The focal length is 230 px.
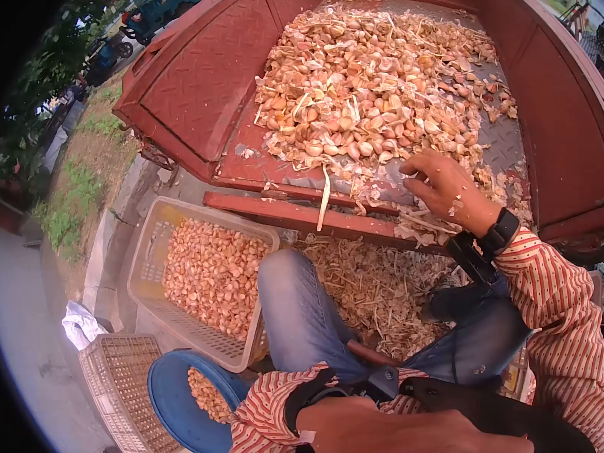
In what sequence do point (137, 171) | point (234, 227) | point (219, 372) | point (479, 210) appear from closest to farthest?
point (479, 210)
point (219, 372)
point (234, 227)
point (137, 171)

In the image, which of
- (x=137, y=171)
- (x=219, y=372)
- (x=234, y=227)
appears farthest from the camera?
(x=137, y=171)

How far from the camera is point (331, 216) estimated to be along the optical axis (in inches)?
14.15

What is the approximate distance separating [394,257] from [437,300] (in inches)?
7.10

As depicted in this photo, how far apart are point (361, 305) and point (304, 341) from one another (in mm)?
317

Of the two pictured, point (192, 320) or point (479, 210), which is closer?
point (479, 210)

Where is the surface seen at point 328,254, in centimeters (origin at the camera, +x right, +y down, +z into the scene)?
(8.4, 8.7, 73.1)

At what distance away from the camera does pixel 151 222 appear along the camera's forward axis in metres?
0.75

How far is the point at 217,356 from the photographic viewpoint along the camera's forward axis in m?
0.52

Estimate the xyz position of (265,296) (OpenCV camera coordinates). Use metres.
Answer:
(-0.072, 0.131, 0.425)

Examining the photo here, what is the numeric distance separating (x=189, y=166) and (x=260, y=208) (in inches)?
5.94

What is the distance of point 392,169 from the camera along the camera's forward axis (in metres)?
0.35

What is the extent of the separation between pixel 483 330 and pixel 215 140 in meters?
0.56

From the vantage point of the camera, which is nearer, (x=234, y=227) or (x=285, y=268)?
(x=285, y=268)

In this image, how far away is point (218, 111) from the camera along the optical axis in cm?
39.2

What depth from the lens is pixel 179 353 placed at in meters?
0.47

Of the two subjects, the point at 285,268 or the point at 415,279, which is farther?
the point at 415,279

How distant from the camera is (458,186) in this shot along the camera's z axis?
0.673 ft

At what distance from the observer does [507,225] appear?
169 mm

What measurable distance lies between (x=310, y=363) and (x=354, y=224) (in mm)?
267

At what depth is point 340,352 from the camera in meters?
0.40

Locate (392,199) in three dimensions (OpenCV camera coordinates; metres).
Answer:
(0.139, -0.043, 0.340)

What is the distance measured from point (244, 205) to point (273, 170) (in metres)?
0.08
